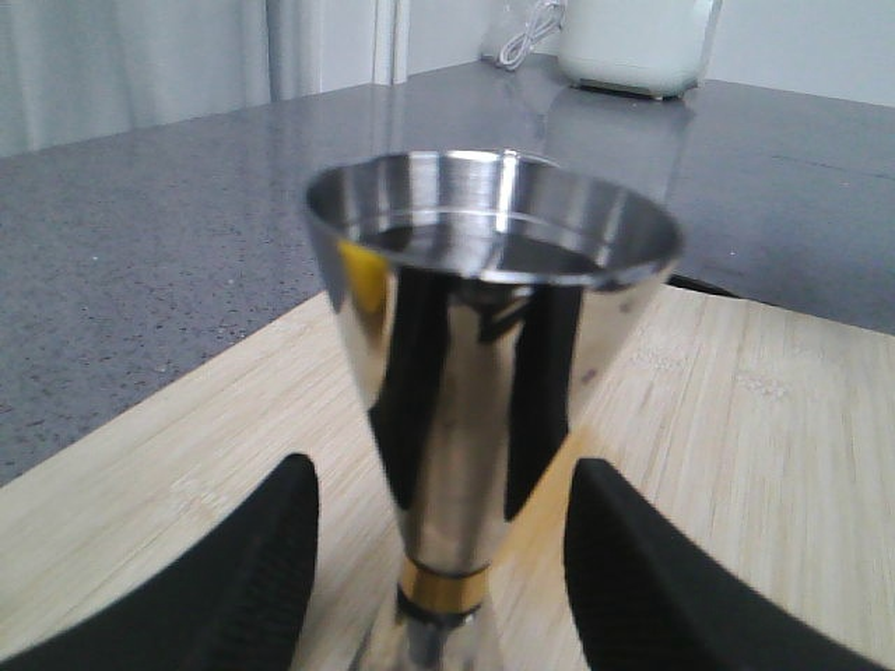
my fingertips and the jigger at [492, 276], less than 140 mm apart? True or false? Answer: true
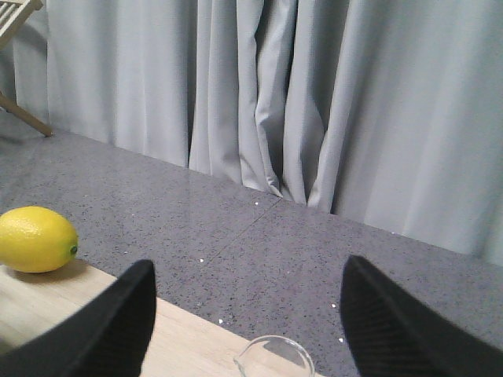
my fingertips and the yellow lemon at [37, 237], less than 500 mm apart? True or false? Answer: true
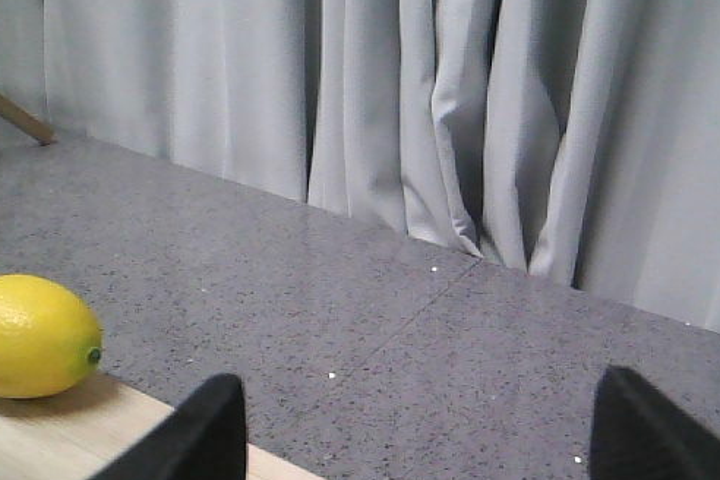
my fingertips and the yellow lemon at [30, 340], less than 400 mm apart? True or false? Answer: true
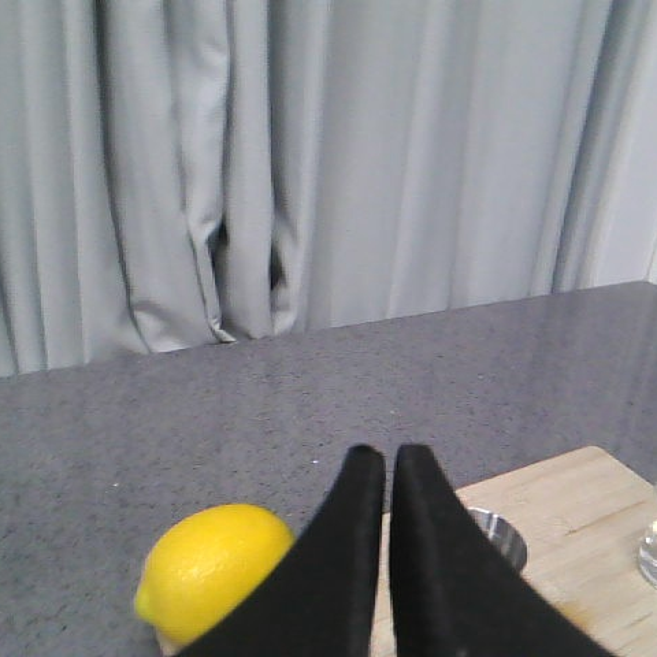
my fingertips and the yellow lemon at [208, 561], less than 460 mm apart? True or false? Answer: true
